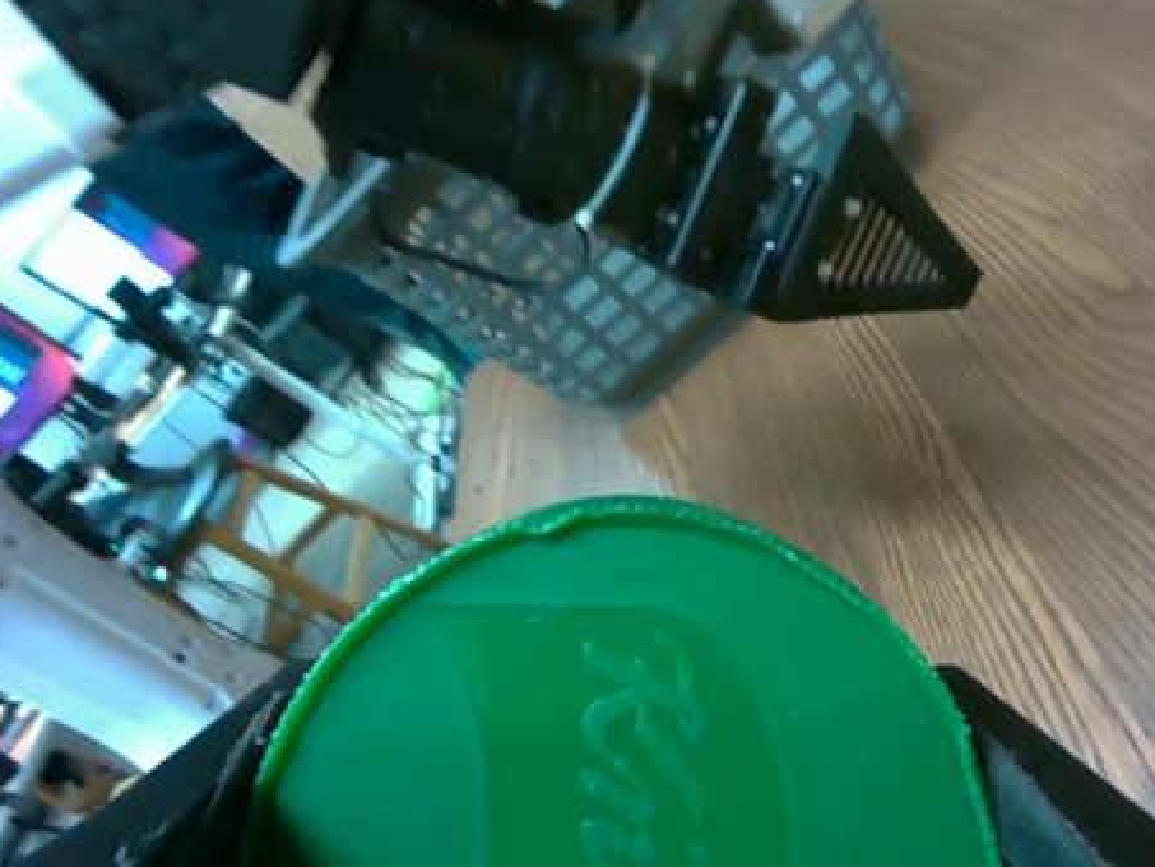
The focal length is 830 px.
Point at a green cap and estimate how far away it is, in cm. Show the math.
Position in the image: (605, 689)
Edges: (304, 682), (942, 682)
Size in pixels = 942 - 304 = 638 px
Real size ≈ 5.8 cm
Distance = focal length × real size / size in pixels = 830 × 5.8 / 638 = 7.5 cm
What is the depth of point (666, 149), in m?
0.274
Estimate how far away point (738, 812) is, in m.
0.072
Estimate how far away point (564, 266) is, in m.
0.574
